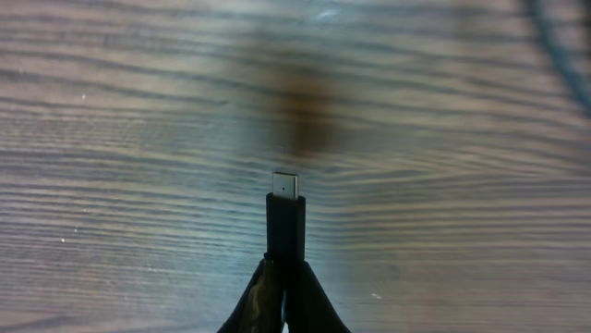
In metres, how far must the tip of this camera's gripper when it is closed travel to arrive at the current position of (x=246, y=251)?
0.056

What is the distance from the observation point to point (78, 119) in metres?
0.127

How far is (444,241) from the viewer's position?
0.143 meters

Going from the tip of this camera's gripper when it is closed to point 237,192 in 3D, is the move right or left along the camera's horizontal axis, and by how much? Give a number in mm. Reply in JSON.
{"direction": "left", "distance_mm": 25}

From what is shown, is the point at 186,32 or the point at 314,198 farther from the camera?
the point at 314,198

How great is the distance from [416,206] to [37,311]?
202 millimetres

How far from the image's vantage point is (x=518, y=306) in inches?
6.07

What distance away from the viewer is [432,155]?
0.130m

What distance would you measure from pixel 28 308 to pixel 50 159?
0.288ft

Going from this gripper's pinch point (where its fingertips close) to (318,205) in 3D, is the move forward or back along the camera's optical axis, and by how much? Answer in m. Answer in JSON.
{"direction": "forward", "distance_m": 0.043}

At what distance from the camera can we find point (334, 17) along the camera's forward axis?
0.114m

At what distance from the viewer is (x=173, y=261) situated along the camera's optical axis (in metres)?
0.148

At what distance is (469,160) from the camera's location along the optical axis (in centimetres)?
13.1

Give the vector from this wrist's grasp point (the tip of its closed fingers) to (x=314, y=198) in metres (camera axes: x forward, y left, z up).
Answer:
(0.042, -0.010, 0.020)

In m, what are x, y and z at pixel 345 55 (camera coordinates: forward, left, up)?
(0.118, -0.021, 0.043)

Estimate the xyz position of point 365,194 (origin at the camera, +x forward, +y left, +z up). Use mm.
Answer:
(136, -33, -13)

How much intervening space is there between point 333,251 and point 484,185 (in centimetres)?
7.5

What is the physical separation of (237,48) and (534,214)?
0.152 m

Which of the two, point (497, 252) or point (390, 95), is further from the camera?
point (497, 252)

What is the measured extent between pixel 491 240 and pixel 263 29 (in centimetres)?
14.2

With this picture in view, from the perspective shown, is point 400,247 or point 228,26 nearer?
point 228,26

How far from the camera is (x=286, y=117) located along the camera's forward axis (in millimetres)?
126

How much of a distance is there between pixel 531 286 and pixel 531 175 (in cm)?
6.1

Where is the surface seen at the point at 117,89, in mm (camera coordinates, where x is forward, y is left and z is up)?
(123, 72, 31)

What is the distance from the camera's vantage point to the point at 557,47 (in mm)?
117
